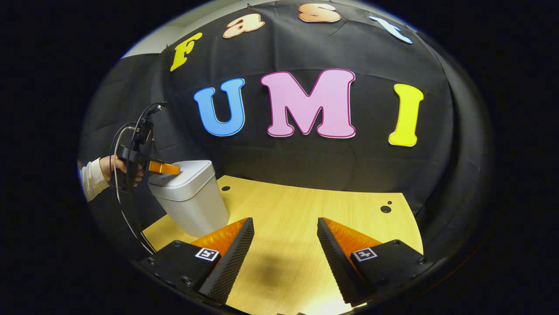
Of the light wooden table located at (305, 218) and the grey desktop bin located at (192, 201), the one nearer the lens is the grey desktop bin.
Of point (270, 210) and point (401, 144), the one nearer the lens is point (401, 144).
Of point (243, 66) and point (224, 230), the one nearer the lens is point (224, 230).
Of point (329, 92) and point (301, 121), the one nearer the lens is point (329, 92).
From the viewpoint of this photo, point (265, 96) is 496 millimeters away.
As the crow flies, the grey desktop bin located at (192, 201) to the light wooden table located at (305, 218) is 429 millimeters.
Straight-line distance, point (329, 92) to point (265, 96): 248 millimeters.
